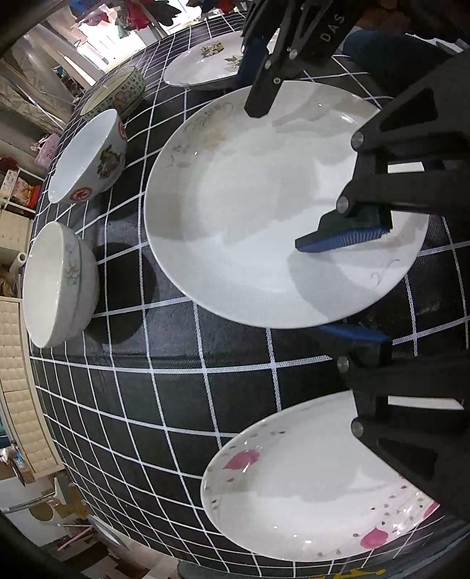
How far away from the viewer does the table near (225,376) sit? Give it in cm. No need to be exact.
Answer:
That's 14 cm.
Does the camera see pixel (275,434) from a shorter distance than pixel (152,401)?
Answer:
Yes
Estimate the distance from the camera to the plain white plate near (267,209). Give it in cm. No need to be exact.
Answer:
That's 13 cm.
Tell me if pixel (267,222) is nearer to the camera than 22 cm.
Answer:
Yes
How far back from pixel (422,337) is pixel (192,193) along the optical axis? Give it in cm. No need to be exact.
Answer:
Around 4 cm deeper.
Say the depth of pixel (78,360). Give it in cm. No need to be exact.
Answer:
Approximately 18 cm.
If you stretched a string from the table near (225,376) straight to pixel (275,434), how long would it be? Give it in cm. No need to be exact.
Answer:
Around 5 cm.
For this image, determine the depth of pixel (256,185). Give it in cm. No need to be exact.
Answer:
I'd say 14 cm.
